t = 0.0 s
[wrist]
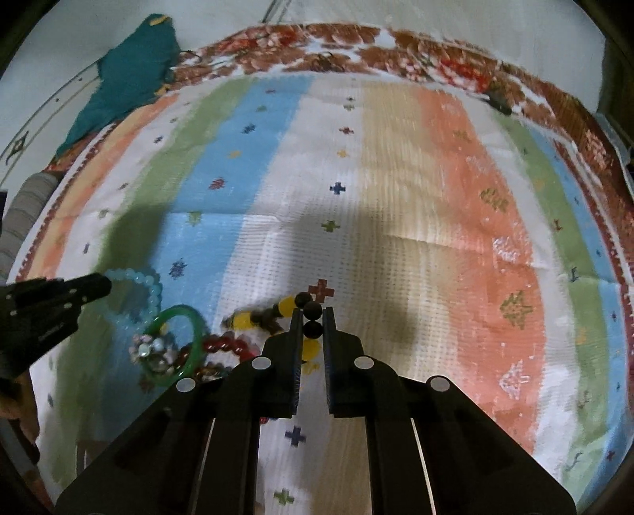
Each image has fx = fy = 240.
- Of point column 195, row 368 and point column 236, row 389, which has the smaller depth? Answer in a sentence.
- Of point column 195, row 368 and point column 236, row 389, the shallower in depth is point column 236, row 389.
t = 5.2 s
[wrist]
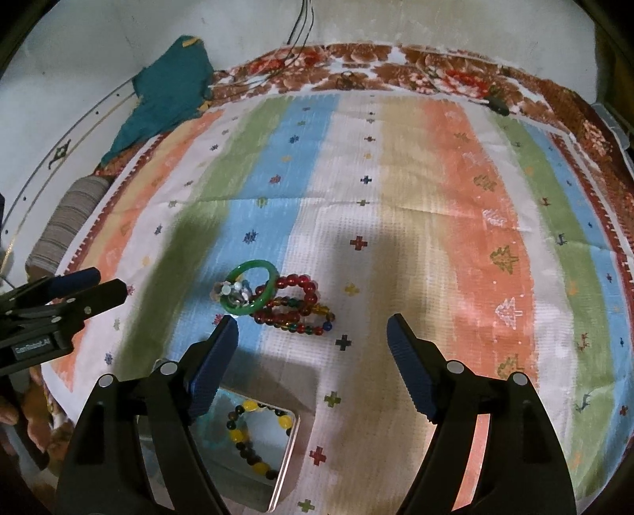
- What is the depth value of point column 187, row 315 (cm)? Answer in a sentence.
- The estimated depth of point column 187, row 315 from the camera is 26.6 cm.
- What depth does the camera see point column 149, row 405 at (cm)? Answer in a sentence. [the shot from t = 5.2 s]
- The range from the camera to point column 149, row 405 is 5.2 cm.
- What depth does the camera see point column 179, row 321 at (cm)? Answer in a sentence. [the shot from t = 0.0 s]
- Judging by eye, point column 179, row 321 is 18.5 cm from the camera.
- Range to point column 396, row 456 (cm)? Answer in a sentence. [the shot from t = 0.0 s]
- Relative to the camera, point column 396, row 456 sits at a depth of 4.0 cm.
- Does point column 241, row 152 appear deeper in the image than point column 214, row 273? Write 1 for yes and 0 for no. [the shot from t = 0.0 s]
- 1
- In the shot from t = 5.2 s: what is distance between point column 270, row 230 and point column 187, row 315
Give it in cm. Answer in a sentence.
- The Euclidean distance from point column 270, row 230 to point column 187, row 315 measures 15.4 cm.
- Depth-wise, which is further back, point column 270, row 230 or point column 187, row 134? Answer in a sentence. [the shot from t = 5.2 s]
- Of point column 270, row 230 and point column 187, row 134, the one sitting further away is point column 187, row 134.
